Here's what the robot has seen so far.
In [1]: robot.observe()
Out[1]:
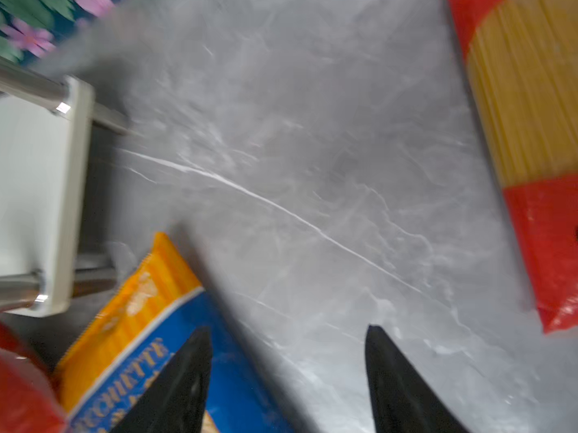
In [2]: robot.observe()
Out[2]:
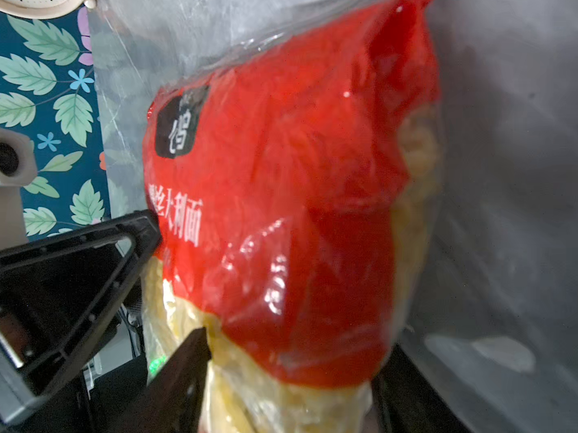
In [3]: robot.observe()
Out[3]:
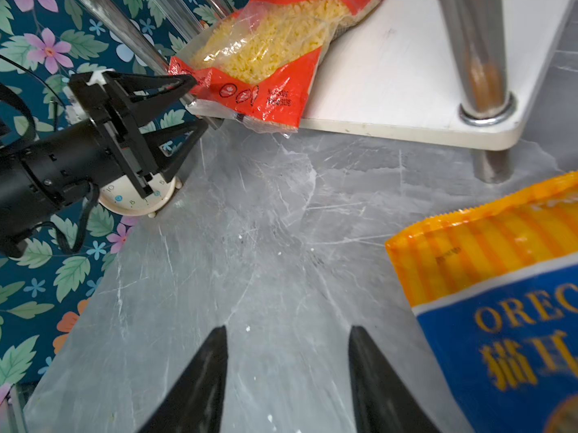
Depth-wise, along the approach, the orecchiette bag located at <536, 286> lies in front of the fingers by 3.2 centimeters.
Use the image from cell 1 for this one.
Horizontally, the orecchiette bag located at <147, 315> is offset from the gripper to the left.
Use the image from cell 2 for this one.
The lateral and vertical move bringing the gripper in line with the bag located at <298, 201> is 0.4 centimeters to the right and 5.4 centimeters up.
